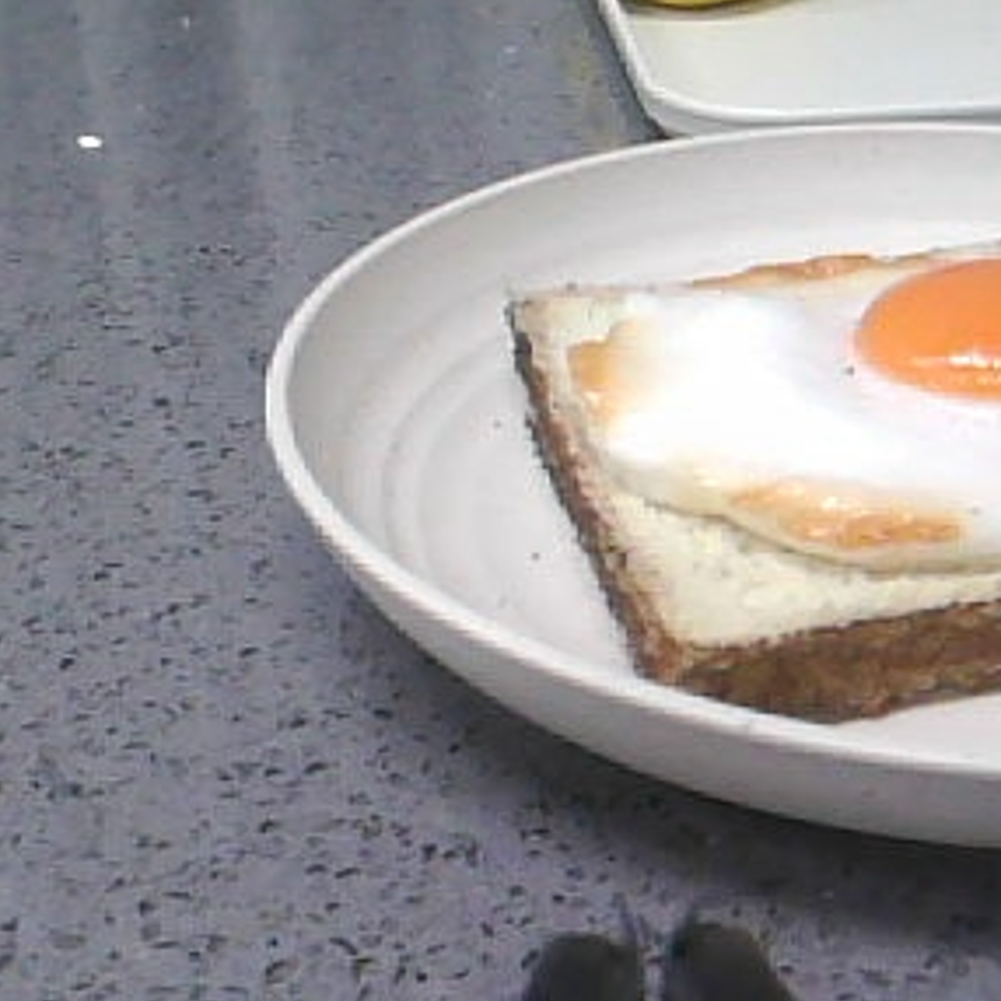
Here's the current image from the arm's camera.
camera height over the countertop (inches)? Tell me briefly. The camera is at 5.2 inches.
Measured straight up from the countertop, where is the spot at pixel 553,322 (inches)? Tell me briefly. Its height is 0.8 inches.
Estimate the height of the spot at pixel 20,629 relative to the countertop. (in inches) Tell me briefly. It's 0.0 inches up.
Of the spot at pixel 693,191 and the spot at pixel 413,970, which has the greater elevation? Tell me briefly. The spot at pixel 693,191 is higher.
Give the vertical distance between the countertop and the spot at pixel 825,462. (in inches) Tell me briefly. It's 0.9 inches up.
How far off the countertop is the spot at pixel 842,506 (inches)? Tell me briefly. It's 0.9 inches up.
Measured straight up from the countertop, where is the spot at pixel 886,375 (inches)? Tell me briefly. It's 1.0 inches up.
